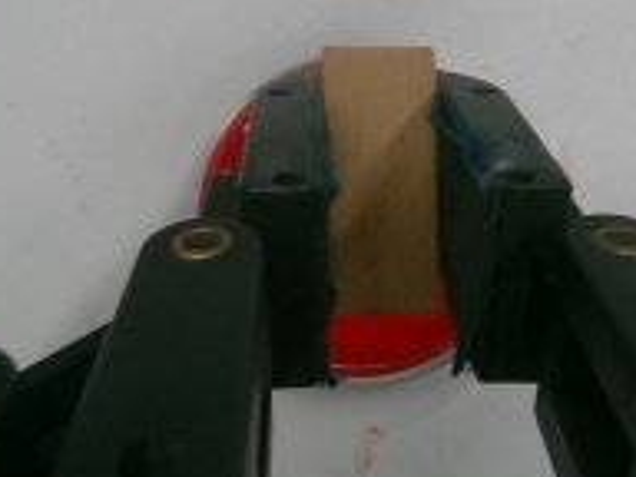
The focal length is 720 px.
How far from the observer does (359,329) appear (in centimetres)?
16.7

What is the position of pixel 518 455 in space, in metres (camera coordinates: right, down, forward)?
(0.047, 0.051, 0.172)

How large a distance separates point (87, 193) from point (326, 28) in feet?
0.254

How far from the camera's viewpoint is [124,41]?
197 millimetres

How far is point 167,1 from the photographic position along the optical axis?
19.7 cm

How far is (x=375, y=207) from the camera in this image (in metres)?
0.104

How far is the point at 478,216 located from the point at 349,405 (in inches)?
4.02

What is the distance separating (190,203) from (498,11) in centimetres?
9.6

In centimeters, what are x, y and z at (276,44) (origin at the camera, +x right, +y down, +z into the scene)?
(-1.1, -5.2, 19.1)

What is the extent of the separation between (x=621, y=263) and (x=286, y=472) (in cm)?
12.2

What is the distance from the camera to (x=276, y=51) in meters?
0.191

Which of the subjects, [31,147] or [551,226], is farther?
[31,147]

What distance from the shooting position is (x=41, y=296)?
19.0 centimetres

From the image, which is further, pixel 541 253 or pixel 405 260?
pixel 405 260

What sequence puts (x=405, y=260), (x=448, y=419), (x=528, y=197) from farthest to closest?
(x=448, y=419)
(x=405, y=260)
(x=528, y=197)

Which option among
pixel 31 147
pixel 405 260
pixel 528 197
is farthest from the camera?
pixel 31 147

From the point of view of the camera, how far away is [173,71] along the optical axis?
0.194 metres

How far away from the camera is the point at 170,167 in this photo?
19.0cm

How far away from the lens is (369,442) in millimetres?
176

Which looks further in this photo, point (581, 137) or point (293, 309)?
point (581, 137)

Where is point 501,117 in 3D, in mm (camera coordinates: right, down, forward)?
(25, -16, 96)

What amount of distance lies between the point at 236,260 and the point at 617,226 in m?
0.043

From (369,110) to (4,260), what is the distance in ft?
0.422
